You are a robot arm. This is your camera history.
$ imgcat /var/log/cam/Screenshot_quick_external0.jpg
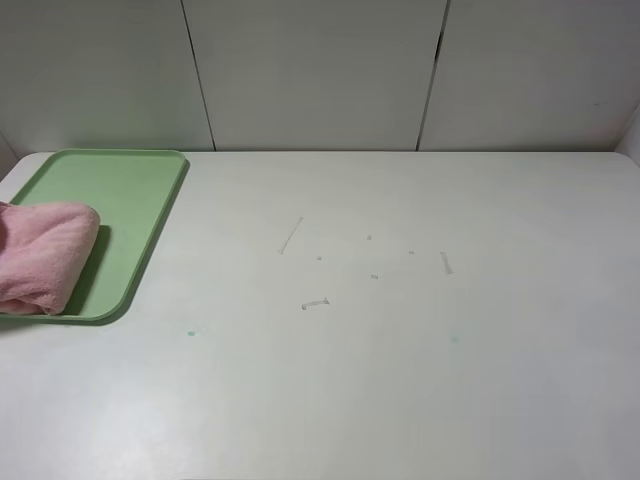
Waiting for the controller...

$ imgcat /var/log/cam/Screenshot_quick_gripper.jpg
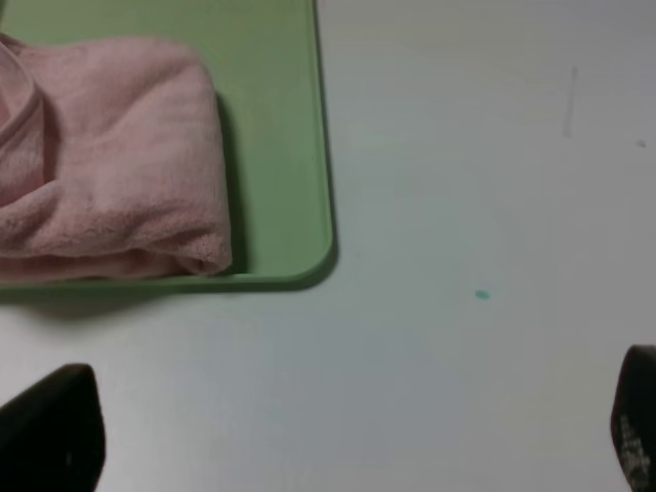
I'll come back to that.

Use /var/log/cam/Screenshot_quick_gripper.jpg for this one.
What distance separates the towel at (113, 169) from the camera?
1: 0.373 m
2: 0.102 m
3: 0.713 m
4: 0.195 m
1
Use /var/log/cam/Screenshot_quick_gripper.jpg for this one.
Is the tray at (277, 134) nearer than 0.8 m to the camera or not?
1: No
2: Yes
2
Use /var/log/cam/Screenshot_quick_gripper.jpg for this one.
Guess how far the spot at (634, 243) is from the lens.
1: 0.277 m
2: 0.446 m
2
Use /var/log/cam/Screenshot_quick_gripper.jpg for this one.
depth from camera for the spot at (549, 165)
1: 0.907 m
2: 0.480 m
2
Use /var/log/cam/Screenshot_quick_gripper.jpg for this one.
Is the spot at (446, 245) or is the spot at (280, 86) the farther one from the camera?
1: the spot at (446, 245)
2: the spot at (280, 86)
2
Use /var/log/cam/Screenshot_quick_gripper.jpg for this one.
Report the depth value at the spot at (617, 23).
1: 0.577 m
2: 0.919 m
1
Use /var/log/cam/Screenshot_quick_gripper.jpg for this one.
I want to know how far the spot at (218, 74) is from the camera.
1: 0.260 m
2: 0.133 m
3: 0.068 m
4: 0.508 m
4
